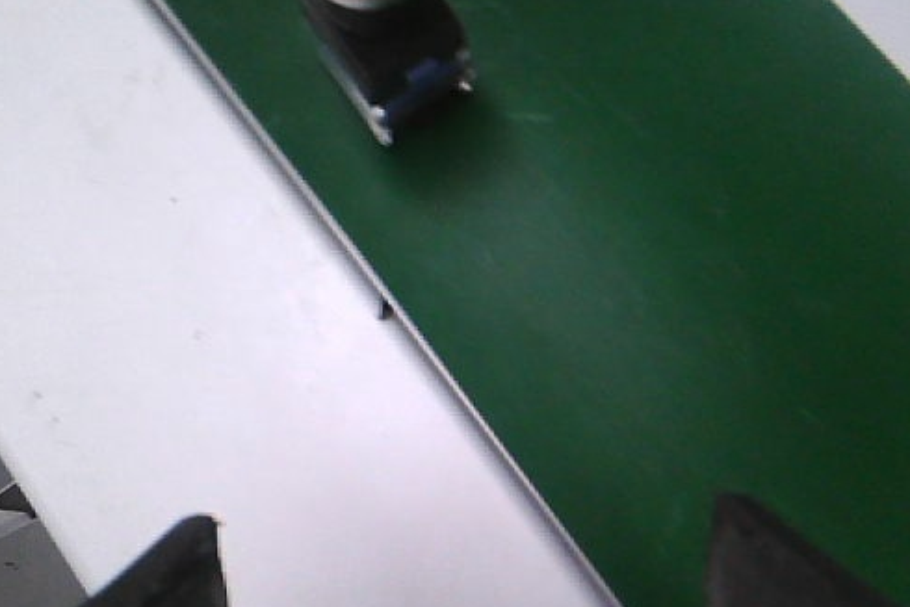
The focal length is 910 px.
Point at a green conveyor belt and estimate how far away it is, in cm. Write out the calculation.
Location: (701, 255)
Opposite edges: (462, 385), (886, 63)
Size in pixels = √((886 − 462)² + (385 − 63)²) = 532 px
True size ≈ 14.5 cm
Distance = focal length × true size / size in pixels = 910 × 14.5 / 532 = 24.8 cm
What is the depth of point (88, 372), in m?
0.308
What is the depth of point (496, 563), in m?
0.295
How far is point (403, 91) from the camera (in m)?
0.211
